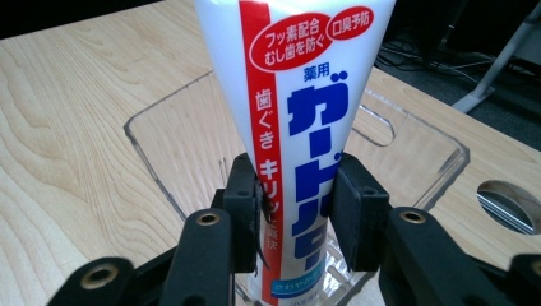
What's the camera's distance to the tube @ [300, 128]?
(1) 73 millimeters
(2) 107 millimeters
(1) 73 millimeters
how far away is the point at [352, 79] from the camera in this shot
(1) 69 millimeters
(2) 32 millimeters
(1) 69 millimeters
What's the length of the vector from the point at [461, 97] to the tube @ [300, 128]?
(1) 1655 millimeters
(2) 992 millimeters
(1) 1655 millimeters
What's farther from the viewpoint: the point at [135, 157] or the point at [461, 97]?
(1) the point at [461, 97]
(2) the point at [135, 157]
(1) the point at [461, 97]
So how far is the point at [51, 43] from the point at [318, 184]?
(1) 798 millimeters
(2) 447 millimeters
(2) 447 millimeters
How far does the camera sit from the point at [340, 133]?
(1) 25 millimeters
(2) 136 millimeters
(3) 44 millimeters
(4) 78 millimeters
(4) 78 millimeters
